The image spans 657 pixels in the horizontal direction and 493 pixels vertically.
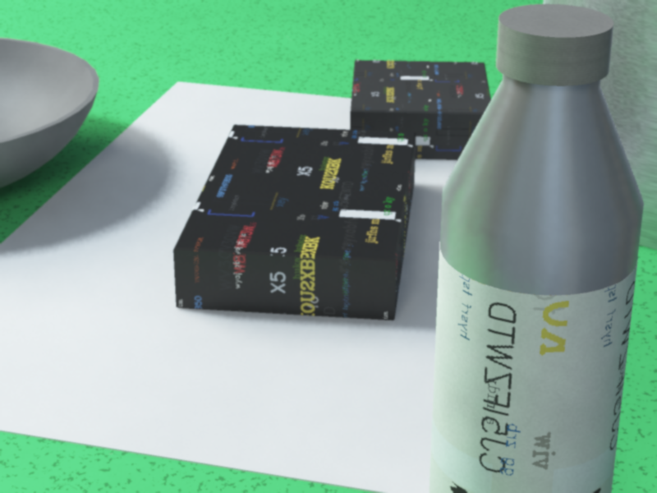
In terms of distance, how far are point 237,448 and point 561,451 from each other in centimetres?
13.0

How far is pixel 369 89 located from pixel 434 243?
0.135 meters

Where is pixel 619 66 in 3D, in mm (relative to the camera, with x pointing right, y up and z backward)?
(125, 77, -600)

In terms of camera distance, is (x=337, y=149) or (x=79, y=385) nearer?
(x=79, y=385)

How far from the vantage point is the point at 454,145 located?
70.8 centimetres

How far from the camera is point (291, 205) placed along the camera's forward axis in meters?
0.595

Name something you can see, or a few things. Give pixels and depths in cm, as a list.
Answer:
- bottle (536, 270): 36.9 cm

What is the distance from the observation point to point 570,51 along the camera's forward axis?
35.6cm

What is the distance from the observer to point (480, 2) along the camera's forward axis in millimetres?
972

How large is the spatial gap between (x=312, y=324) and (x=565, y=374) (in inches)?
7.44

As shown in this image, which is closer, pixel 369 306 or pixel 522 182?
pixel 522 182

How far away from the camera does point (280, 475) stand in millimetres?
466

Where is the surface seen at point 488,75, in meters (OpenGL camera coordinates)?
(0.095, 0.102, -0.834)

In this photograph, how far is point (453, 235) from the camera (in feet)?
1.256

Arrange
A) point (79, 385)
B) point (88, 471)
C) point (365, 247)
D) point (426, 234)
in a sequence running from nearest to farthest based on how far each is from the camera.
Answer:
point (88, 471), point (79, 385), point (365, 247), point (426, 234)

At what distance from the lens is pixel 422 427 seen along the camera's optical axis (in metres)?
0.493

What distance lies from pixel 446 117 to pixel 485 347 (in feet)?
1.084

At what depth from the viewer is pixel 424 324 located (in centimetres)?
55.9
